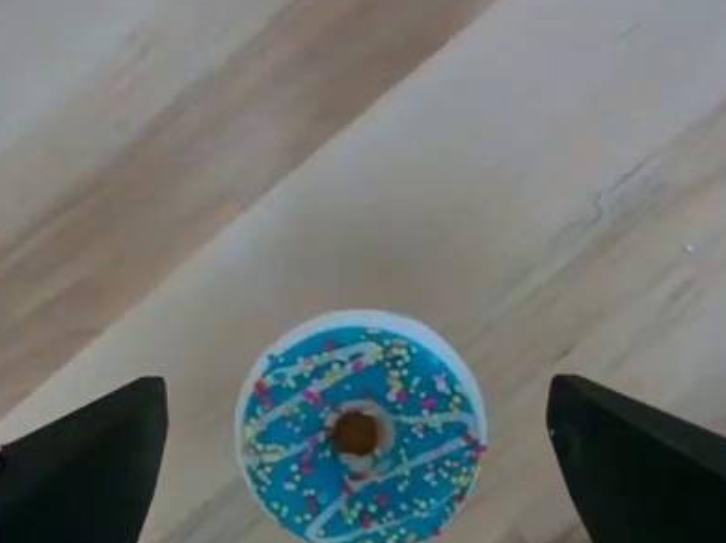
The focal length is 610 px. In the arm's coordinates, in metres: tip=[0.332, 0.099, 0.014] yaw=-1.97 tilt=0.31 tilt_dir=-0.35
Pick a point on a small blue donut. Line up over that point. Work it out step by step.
Small blue donut: pixel (363, 361)
Spot straight below the gripper: (360, 399)
Error right in the image ~ 0.000 m
Error up in the image ~ 0.008 m
Image right, in the arm's axes = (cos(yaw), sin(yaw)) = (cos(-1.97), sin(-1.97)) = (-0.389, -0.921)
Image up, in the arm's axes = (-sin(yaw), cos(yaw)) = (0.921, -0.389)
Move = error right * image right + error up * image up = 0.000 * (-0.389, -0.921) + 0.008 * (0.921, -0.389) = (0.007, -0.003) m
New position = tip + move = (0.332, 0.099) + (0.007, -0.003) = (0.339, 0.096) m
Length of the move = sqrt(0.007**2 + (-0.003)**2) = 0.008 m
Lined up before the move (within 0.02 m)? 0.008 < 0.02, so yes
